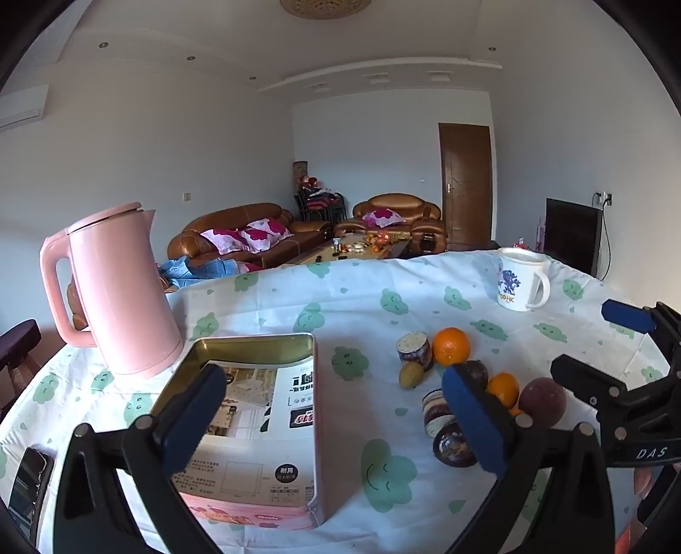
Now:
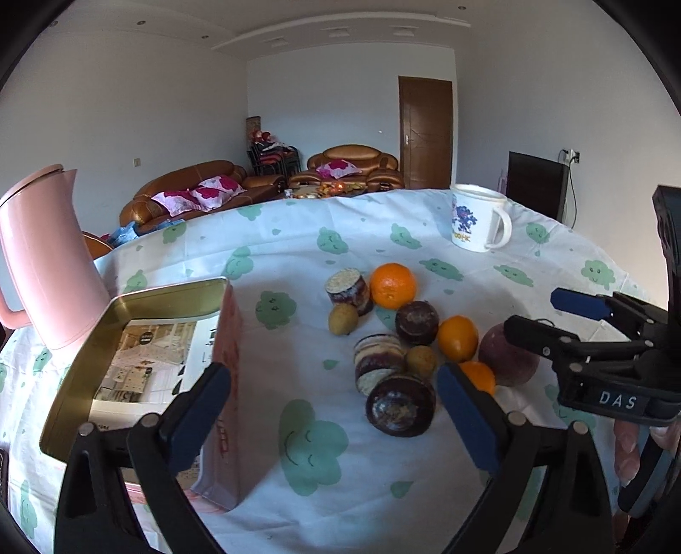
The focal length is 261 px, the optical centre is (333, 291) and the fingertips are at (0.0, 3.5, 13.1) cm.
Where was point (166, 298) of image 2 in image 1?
[248, 346]
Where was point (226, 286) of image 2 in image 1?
[313, 343]
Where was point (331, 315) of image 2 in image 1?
[402, 371]
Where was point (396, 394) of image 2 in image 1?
[458, 434]
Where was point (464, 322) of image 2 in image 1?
[508, 378]
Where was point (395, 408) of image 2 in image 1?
[457, 444]
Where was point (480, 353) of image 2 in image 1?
[519, 403]
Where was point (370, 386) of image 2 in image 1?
[437, 428]
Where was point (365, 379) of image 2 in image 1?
[433, 423]
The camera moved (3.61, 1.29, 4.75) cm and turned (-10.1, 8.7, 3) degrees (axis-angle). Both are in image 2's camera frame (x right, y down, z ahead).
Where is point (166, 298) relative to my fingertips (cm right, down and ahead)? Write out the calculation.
Match in image 1: (248, 346)
Lens distortion: too large to triangulate
Estimated depth ~ 23.4 cm
Right of the camera ~ -17.6 cm
Down from the camera ~ 0.7 cm
Offset = (right, down, depth) - fingertips = (-17.6, 0.7, 23.4) - (0.0, 3.5, 13.1) = (-17.6, -2.8, 10.3) cm
Is that point where the fingertips would close? no
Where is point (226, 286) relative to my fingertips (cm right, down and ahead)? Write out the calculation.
Match in image 1: (313, 343)
Lens distortion: too large to triangulate
Estimated depth ~ 21.9 cm
Right of the camera ~ -9.5 cm
Down from the camera ~ -0.5 cm
Offset = (right, down, depth) - fingertips = (-9.5, -0.5, 21.9) - (0.0, 3.5, 13.1) = (-9.5, -4.0, 8.8) cm
Is that point where the fingertips would close? no
